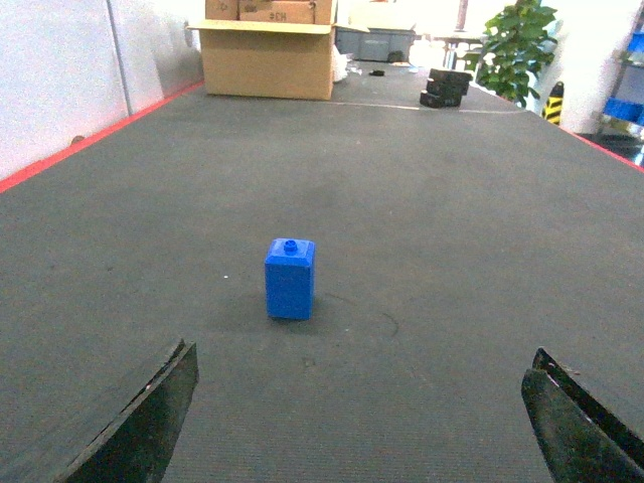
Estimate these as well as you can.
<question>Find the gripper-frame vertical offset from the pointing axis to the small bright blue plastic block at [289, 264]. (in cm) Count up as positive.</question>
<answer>-13.9</answer>
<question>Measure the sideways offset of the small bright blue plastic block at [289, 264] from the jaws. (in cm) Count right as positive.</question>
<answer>-4.6</answer>
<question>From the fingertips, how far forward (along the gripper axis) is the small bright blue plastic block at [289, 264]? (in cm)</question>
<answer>25.5</answer>
